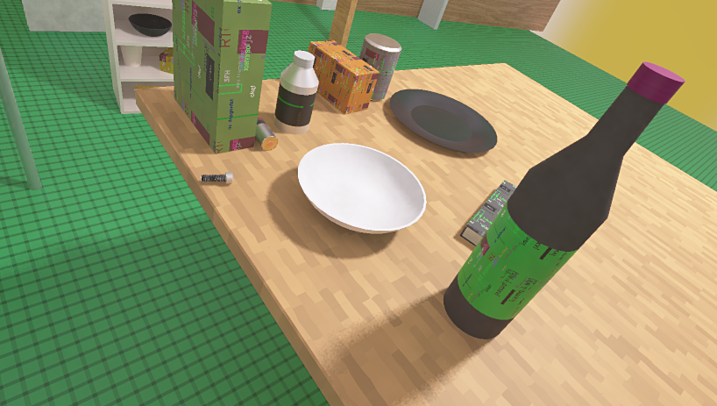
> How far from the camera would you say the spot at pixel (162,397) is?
About 87 centimeters.
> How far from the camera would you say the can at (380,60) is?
About 75 centimeters.
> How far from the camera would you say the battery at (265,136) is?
About 58 centimeters.
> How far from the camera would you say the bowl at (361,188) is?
About 58 centimeters.
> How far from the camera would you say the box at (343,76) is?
About 71 centimeters.
